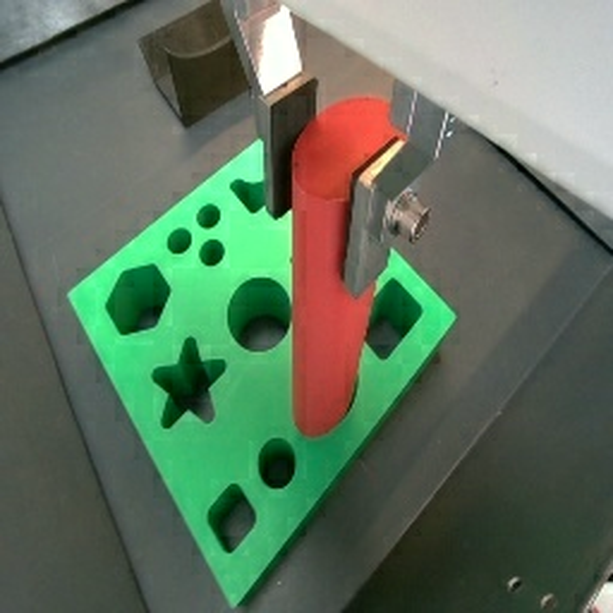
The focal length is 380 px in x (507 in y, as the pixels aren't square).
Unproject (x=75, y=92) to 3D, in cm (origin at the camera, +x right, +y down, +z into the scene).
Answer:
(-29.3, -21.3, 48.5)

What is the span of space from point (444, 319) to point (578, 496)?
0.437 ft

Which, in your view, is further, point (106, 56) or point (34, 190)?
point (106, 56)

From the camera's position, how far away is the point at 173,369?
11.49 inches

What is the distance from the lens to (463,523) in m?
0.245

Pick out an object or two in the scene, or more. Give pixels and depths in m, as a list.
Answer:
- board [144,362]: 0.288 m

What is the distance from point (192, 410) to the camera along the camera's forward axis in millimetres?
323

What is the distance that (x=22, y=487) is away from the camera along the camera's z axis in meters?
0.259

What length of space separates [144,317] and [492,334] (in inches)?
12.98

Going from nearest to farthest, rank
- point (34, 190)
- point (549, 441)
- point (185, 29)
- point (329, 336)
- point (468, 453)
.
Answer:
1. point (329, 336)
2. point (549, 441)
3. point (468, 453)
4. point (34, 190)
5. point (185, 29)

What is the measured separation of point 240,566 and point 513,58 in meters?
0.243

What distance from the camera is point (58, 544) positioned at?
253 mm

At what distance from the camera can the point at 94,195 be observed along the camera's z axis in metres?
0.418

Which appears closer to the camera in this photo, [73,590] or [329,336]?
[329,336]

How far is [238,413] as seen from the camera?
0.273m

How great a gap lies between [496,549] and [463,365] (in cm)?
15.5

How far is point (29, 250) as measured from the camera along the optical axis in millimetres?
389

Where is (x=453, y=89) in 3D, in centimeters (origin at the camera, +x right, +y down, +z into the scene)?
(2.9, -3.1, 6.9)
